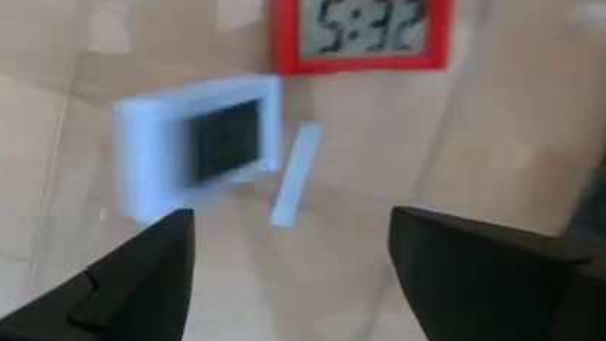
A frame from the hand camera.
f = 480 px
Q: Where along the depth axis is the spot at (557, 81), counting from the camera? Answer in cm.
A: 21.3
Q: Where along the depth axis is the spot at (331, 45), counting from the camera? Answer in cm.
A: 17.0
Q: Where along the depth axis is the spot at (600, 173), counting from the camera? Answer in cm.
A: 23.1
Q: Where along the depth axis is the spot at (174, 87), counting from the camera? Answer in cm.
A: 17.3
Q: Where along the depth axis is the spot at (81, 112), counting from the camera? Answer in cm.
A: 16.7
Q: Where along the depth axis is the spot at (587, 314), counting from the camera? Answer in cm.
A: 5.9
Q: Please determine how far apart the spot at (557, 81) and the spot at (395, 21) are. Answer in cm.
A: 8.6
